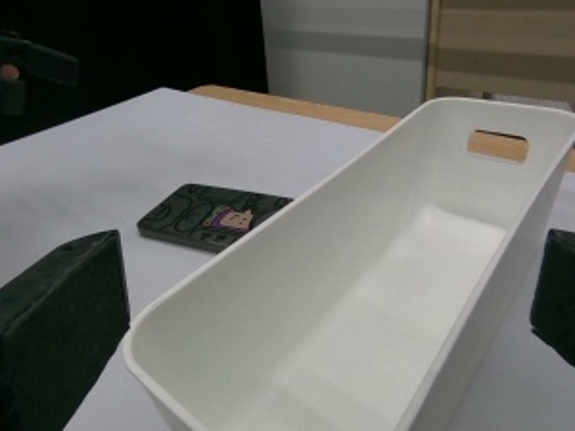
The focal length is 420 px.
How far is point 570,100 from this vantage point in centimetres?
127.0

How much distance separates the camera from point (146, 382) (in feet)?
0.44

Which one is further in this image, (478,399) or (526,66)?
(526,66)

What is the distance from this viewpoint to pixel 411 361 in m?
0.23

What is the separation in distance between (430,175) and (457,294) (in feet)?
0.33

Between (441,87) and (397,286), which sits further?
(441,87)

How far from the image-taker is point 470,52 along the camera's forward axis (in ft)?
4.52

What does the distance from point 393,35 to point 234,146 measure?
1.23 metres

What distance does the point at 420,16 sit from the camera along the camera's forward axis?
141.2cm

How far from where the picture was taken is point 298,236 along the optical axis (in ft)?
0.70

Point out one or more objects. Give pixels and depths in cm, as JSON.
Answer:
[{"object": "bin", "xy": [382, 303], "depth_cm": 26.5}]

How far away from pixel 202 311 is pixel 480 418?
143 mm

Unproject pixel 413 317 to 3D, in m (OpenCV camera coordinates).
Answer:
(0.077, 0.062, 0.254)

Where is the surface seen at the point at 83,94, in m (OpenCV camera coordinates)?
(-0.603, -0.357, 1.230)

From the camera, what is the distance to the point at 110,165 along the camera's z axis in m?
0.50

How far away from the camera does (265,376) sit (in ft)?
0.73

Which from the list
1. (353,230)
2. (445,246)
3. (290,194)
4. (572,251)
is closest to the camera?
(572,251)

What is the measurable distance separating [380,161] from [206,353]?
15.5 cm
